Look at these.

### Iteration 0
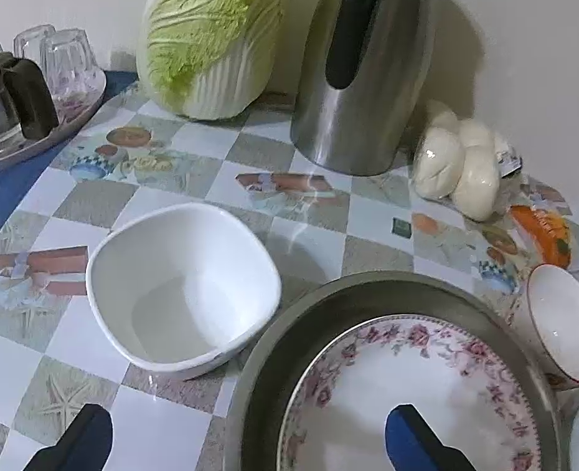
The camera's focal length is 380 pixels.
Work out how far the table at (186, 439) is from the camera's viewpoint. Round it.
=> About 21 cm
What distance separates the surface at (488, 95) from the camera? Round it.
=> About 45 cm

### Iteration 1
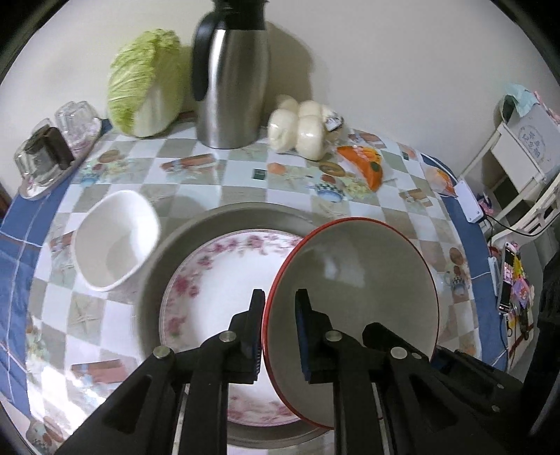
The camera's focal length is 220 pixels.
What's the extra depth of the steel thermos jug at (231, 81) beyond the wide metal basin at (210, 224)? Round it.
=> About 4 cm
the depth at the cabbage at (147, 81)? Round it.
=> About 22 cm
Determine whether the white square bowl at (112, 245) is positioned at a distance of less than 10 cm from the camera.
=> No
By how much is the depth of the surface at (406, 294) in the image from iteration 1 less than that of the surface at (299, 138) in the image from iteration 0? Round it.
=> 29 cm

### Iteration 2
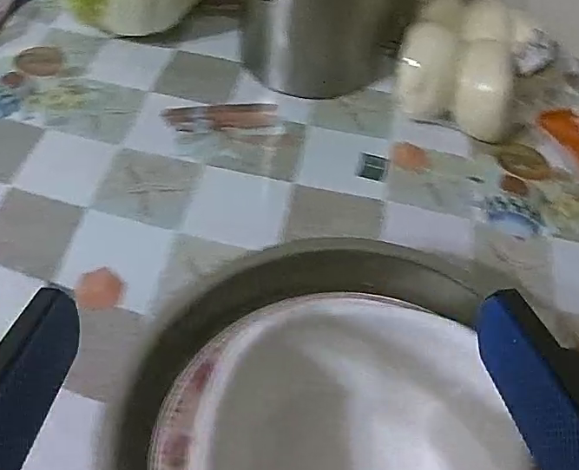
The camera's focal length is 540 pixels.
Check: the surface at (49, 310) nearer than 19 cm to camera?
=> Yes
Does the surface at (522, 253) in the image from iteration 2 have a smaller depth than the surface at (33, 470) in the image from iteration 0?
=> No
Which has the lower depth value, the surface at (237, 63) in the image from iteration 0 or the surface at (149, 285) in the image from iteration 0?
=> The surface at (149, 285) in the image from iteration 0
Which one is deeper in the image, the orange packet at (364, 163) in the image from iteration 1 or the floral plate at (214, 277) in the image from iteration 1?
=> The orange packet
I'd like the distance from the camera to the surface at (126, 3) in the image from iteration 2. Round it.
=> About 39 cm
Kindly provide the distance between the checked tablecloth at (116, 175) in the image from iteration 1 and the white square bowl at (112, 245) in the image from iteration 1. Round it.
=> About 14 cm
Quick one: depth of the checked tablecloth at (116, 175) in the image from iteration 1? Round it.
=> About 28 cm
